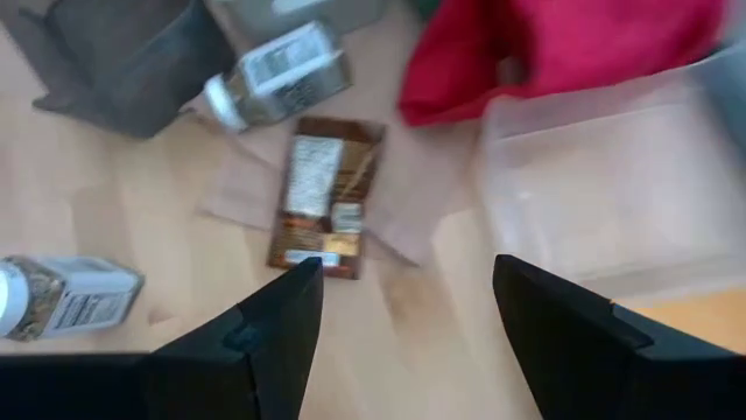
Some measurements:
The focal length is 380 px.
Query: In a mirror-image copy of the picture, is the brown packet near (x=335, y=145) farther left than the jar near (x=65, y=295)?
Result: yes
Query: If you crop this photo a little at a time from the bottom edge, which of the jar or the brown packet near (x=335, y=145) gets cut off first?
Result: the jar
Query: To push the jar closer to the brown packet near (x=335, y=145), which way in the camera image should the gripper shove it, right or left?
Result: right
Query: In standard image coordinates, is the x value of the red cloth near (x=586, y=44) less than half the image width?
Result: no
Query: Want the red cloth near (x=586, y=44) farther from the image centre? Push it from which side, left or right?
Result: left
